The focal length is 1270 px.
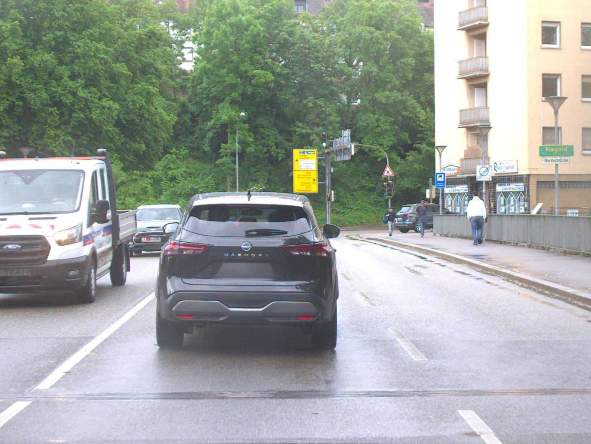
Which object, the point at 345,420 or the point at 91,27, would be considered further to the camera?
the point at 91,27

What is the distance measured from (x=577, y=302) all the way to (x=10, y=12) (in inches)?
2041

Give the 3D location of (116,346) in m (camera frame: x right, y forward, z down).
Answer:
(-1.82, 12.89, 1.25)

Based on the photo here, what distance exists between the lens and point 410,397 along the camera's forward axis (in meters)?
10.1

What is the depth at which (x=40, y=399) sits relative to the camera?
9679mm

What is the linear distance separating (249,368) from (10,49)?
195ft

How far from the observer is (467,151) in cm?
7618

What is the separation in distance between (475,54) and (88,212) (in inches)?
2302

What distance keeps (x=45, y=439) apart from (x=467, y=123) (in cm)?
6942

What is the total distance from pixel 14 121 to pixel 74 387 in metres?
57.8

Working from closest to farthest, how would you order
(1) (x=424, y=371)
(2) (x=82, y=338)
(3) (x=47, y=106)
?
(1) (x=424, y=371) < (2) (x=82, y=338) < (3) (x=47, y=106)

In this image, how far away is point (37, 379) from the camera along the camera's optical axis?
10779 millimetres

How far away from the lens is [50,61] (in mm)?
65926

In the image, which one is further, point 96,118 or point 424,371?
point 96,118

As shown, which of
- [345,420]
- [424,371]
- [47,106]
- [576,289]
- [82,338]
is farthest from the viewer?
[47,106]

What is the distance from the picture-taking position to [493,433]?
8479 millimetres

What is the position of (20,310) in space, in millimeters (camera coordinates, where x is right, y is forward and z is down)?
(-3821, 17582, 1224)

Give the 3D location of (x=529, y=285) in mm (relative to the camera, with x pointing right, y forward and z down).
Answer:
(4324, 23367, 1154)

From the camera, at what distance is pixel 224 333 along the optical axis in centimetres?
1196

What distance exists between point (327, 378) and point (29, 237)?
820cm

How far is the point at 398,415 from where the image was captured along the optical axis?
9.12 metres

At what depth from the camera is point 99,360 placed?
1199 centimetres

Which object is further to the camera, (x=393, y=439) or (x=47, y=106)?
(x=47, y=106)
